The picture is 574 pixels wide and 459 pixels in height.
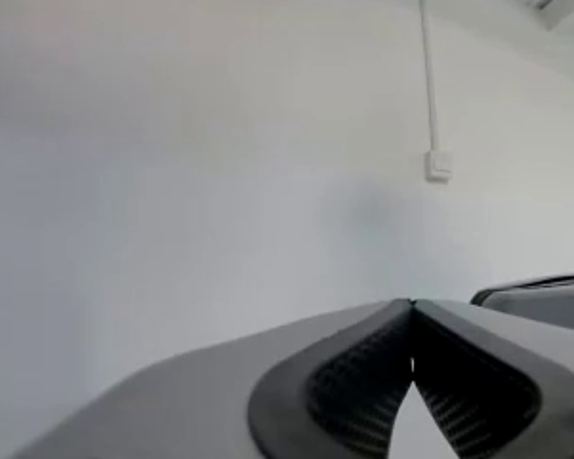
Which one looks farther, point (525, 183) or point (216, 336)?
point (525, 183)

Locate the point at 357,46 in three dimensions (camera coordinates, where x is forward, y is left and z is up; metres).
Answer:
(0.938, -0.223, 0.693)

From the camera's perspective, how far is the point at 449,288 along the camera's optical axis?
85.2cm

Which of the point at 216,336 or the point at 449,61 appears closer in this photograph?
the point at 216,336

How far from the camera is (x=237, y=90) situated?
89.2 centimetres

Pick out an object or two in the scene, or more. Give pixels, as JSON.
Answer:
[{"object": "white cable box", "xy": [433, 168]}]

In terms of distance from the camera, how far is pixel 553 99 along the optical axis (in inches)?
39.07

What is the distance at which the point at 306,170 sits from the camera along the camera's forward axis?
0.875 meters

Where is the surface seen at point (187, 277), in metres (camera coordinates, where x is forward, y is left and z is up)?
(0.827, 0.263, -0.128)

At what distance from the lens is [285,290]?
2.733 feet

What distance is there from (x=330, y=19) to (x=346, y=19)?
0.066m

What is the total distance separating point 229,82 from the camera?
894mm

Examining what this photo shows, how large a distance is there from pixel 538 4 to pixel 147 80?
7.805ft

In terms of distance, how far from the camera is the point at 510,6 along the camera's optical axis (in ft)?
3.473

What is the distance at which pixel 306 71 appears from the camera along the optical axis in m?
0.913

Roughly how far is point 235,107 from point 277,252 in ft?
1.492

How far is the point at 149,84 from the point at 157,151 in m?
0.229
